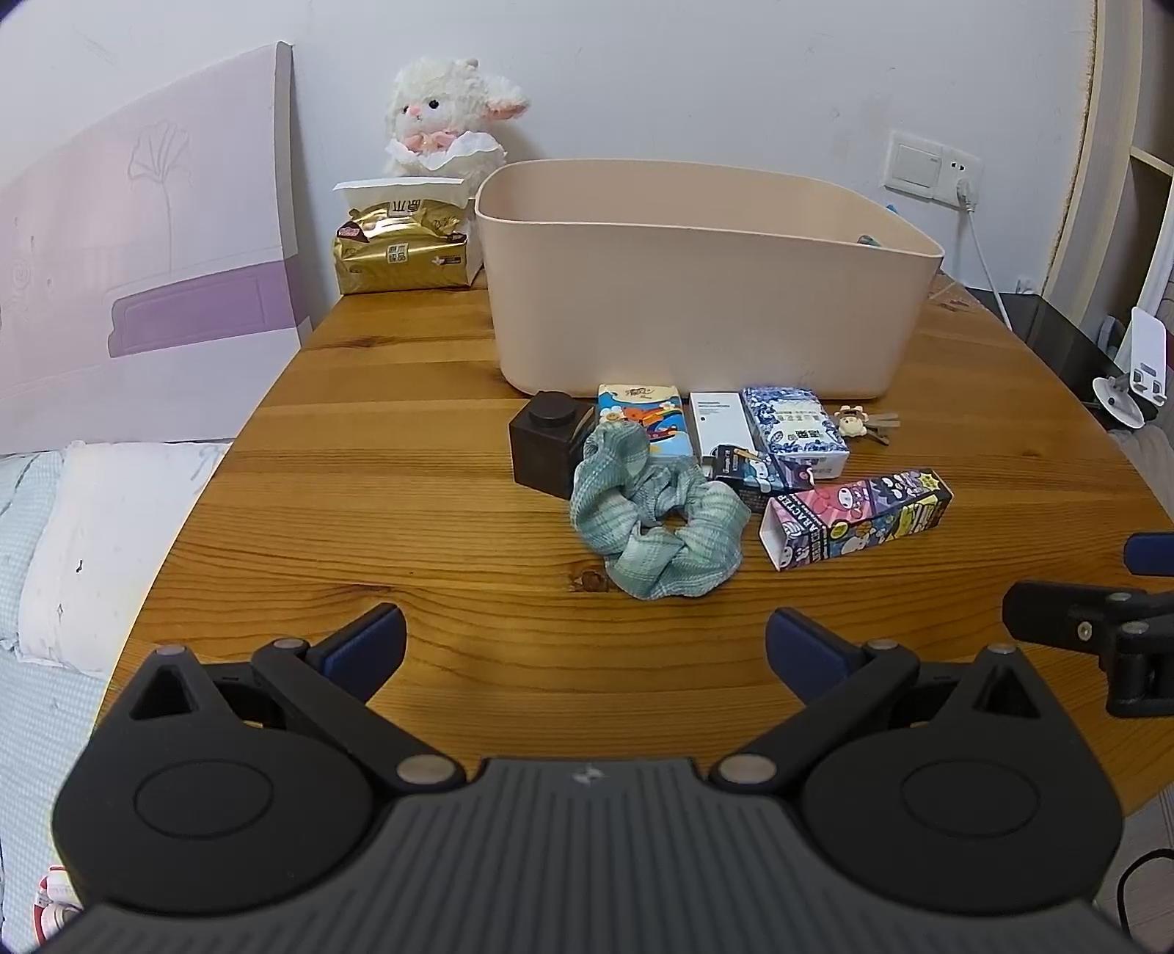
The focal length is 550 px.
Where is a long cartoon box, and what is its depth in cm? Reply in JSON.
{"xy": [829, 521], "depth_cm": 23.9}
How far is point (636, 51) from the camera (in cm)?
50.7
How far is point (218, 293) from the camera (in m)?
0.58
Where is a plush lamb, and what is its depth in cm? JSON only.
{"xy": [442, 107], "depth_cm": 46.2}
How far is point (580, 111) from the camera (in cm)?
56.3
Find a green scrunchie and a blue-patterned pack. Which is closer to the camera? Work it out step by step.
Green scrunchie: at (625, 488), depth ~ 24.2 cm
Blue-patterned pack: at (797, 432), depth ~ 28.9 cm
Comparison: 24.2 < 28.9
Closer: green scrunchie
